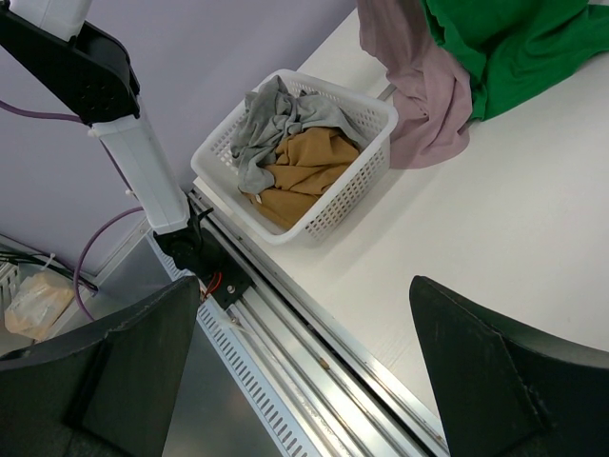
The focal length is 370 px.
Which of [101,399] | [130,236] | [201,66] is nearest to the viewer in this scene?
[101,399]

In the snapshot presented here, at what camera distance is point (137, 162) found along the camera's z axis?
18.11 inches

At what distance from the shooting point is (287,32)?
35.06 inches

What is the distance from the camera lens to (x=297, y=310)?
56.5 centimetres

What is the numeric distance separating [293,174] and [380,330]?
26.2cm

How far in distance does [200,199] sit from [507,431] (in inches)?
33.06

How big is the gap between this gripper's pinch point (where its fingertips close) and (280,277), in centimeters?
47.0

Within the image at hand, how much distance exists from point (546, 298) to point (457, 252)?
0.113m

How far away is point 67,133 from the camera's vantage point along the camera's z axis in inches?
28.08

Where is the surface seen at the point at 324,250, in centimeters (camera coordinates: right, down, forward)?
(2.5, 2.9, 59.2)

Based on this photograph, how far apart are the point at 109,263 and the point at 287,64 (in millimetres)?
647

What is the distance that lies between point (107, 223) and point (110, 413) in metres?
0.867

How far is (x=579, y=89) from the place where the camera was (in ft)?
1.696

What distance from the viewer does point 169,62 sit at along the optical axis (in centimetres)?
76.6

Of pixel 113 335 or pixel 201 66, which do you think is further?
pixel 201 66

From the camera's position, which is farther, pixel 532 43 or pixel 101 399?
pixel 532 43

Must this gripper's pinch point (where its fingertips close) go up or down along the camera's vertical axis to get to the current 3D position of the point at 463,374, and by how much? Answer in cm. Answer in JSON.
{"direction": "down", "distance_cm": 1.8}

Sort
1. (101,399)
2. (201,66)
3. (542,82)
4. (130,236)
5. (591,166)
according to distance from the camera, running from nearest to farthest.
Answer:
(101,399) → (591,166) → (542,82) → (201,66) → (130,236)

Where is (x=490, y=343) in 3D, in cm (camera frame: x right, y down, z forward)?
(4.1, 2.5, 8.4)

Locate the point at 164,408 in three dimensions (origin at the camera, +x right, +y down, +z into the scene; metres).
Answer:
(-0.044, 0.053, 0.112)

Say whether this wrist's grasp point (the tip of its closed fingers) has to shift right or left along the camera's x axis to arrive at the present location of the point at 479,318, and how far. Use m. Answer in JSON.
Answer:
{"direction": "right", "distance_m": 0.046}

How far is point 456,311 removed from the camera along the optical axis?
0.103 m

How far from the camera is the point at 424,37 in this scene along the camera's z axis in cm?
58.7

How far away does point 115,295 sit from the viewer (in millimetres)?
800

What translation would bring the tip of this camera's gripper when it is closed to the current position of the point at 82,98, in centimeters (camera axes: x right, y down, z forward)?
(-22.9, -15.6, 22.6)

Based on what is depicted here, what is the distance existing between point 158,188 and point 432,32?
0.416m
